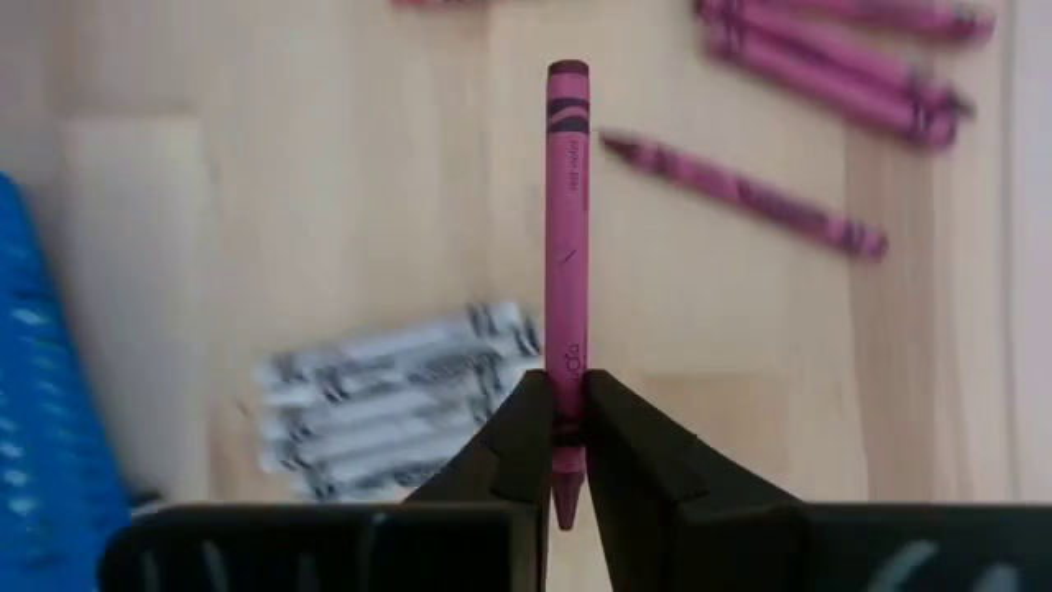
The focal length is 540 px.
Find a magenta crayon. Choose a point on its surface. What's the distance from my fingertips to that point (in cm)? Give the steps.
Where the fingertips would meet: at (575, 390), depth ~ 10.9 cm
Magenta crayon: at (651, 157), depth ~ 15.9 cm
Ahead = object depth - fingertip depth = 15.9 - 10.9 = 5.0 cm
Right of the fingertips ~ 2.7 cm
Down from the fingertips ~ -6.1 cm
Distance = sqrt(ahead**2 + right**2 + down**2) = sqrt(5.0**2 + 2.7**2 + (-6.1)**2) = 8.3 cm
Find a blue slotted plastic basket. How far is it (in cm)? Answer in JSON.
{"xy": [63, 500], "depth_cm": 14.3}
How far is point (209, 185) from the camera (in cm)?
16.7
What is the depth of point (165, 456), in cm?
16.9
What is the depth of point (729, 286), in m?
0.165
